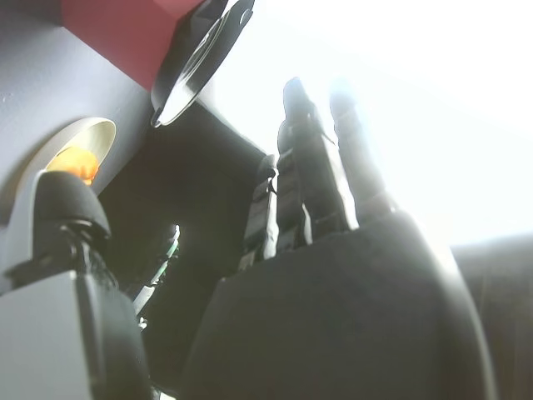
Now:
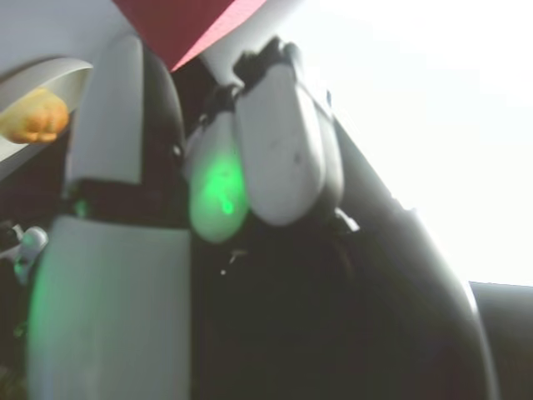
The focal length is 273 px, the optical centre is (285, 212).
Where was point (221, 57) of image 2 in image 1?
[211, 94]
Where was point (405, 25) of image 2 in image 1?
[351, 16]
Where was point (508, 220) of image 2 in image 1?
[513, 161]
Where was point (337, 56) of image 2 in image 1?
[304, 61]
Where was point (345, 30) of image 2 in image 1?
[303, 37]
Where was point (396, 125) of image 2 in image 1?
[375, 104]
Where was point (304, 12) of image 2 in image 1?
[266, 35]
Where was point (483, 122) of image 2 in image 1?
[451, 76]
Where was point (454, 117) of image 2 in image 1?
[423, 80]
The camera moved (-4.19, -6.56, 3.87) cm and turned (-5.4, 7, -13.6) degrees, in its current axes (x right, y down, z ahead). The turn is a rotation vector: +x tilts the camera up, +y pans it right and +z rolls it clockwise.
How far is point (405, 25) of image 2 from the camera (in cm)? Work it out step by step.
In image 1: (351, 16)
Lens distortion: small
Corrected for the turn = (351, 16) rotated by (5.4, -7, 13.6) degrees = (369, 0)
Shift in x = 369 - 405 = -36 px
Pixels from centre = 369 - 285 = 84 px
Depth = (focal length · move right - pixels from centre · move ahead) / shift = (273 · (-4.19) - 84 · 3.87) / (-36) = (-1143.87 - 325.08) / (-36) = -1468.95 / (-36) = 40.8 cm
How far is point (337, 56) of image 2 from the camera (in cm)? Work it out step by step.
In image 1: (304, 61)
Lens distortion: small
Corrected for the turn = (304, 61) rotated by (5.4, -7, 13.6) degrees = (311, 33)
Shift in x = 311 - 337 = -26 px
Pixels from centre = 311 - 285 = 26 px
Depth = (focal length · move right - pixels from centre · move ahead) / shift = (273 · (-4.19) - 26 · 3.87) / (-26) = (-1143.87 - 100.62) / (-26) = -1244.49 / (-26) = 47.9 cm
